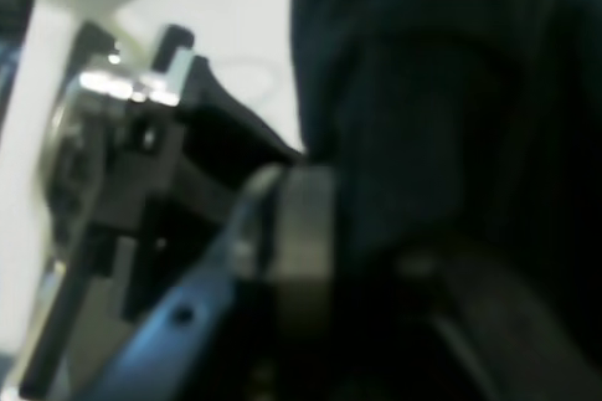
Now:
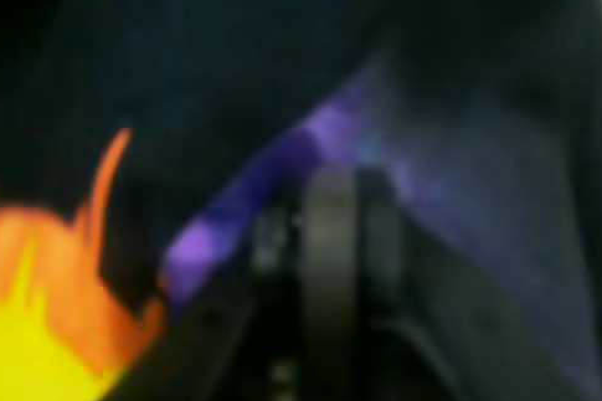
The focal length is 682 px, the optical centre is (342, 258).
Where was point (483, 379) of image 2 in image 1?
on the gripper
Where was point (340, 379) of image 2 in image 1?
on the gripper
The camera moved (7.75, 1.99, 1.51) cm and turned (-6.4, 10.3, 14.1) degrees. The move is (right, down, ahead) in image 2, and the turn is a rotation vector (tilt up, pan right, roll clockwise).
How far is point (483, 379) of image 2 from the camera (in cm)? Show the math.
In image 1: it moves with the camera, so can't triangulate
Estimated depth ≈ 7.2 cm
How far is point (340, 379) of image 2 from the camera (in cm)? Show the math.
In image 1: it moves with the camera, so can't triangulate
Estimated depth ≈ 9.3 cm
